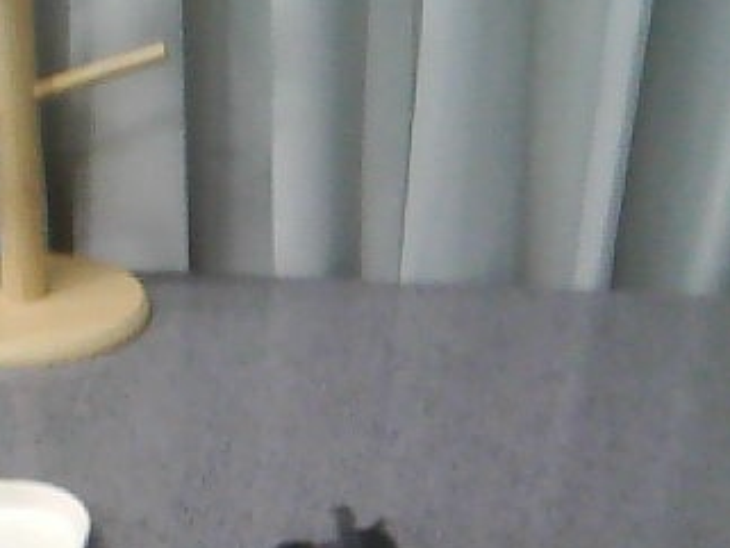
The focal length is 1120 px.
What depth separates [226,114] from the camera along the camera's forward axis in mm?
742

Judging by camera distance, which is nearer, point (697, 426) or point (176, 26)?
point (697, 426)

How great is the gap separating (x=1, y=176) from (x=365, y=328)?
0.762 ft

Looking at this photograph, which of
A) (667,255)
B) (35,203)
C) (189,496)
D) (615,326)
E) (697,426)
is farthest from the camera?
(667,255)

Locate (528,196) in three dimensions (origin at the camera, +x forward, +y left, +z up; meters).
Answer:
(0.772, -0.111, 0.052)

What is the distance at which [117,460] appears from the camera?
526 millimetres

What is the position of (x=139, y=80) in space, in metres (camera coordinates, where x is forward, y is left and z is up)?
(0.708, 0.142, 0.122)

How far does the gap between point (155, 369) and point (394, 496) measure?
0.172 m

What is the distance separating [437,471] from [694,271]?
1.079ft

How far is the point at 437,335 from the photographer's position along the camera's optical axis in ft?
2.246

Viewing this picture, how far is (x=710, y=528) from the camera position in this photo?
1.676ft

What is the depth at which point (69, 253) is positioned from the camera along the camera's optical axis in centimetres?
76.4

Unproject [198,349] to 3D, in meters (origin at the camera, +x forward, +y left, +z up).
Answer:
(0.644, 0.096, -0.044)

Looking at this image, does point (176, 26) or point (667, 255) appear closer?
point (176, 26)

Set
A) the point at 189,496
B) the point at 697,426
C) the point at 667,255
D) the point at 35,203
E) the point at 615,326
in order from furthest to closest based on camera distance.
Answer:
the point at 667,255 > the point at 615,326 > the point at 35,203 > the point at 697,426 > the point at 189,496

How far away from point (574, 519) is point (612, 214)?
29.8 centimetres

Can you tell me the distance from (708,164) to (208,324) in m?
0.349

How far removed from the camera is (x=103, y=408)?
572 mm

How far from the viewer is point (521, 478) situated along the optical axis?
0.537m

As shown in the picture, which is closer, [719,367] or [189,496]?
[189,496]

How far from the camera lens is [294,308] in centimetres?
71.1

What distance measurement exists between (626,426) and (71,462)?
0.938ft

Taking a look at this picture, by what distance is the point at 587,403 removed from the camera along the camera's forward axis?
0.614 metres
